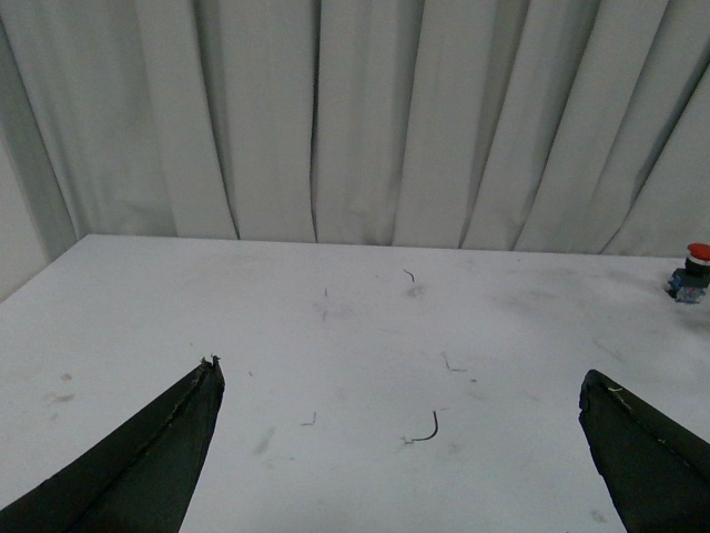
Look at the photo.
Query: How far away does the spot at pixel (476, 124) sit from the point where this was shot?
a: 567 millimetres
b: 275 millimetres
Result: a
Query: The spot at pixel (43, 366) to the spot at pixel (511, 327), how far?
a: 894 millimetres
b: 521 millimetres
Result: b
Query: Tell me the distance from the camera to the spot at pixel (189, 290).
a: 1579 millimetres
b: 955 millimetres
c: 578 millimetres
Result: c
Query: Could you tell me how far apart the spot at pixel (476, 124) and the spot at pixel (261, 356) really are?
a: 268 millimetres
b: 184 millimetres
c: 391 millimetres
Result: c
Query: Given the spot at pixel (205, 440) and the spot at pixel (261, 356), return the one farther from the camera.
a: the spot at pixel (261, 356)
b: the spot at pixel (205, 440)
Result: a
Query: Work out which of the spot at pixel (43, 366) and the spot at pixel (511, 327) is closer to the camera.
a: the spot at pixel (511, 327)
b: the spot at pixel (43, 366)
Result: b
